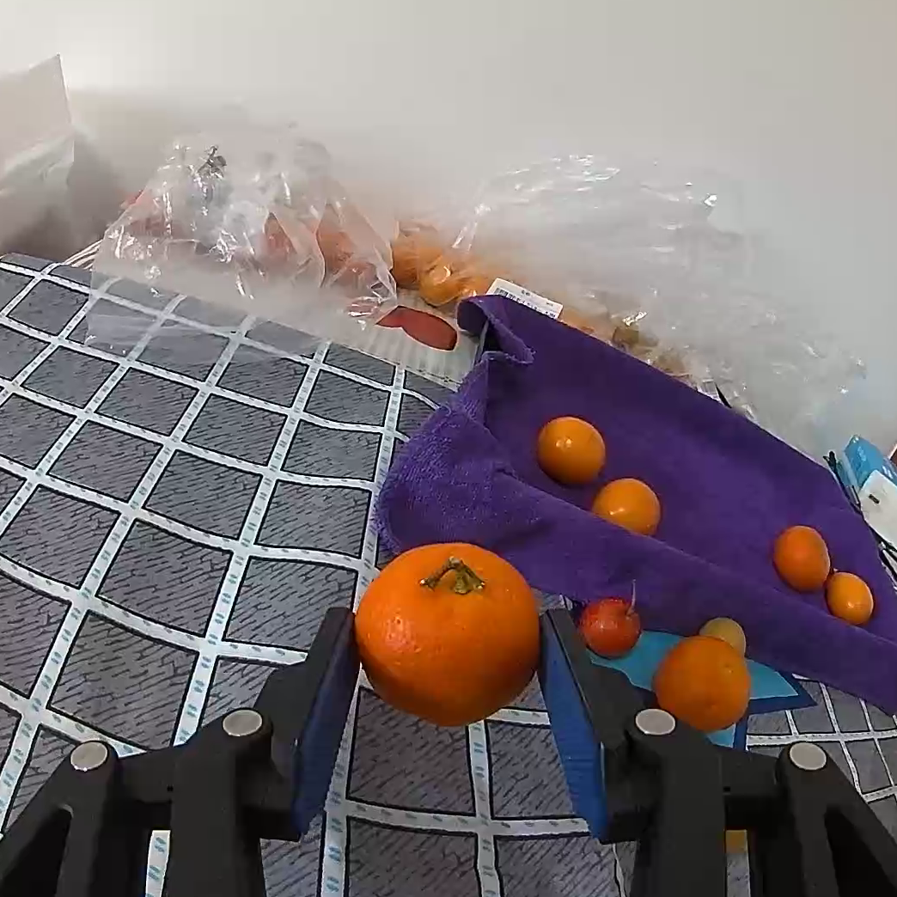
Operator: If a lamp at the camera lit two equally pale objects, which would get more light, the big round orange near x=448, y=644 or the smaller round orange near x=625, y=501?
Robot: The big round orange.
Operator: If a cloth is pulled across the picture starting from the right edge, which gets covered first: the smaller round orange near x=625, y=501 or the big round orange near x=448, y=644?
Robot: The smaller round orange.
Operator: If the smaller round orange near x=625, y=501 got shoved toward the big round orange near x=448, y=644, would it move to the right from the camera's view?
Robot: No.
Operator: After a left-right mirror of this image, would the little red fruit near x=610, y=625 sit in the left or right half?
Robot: Left.
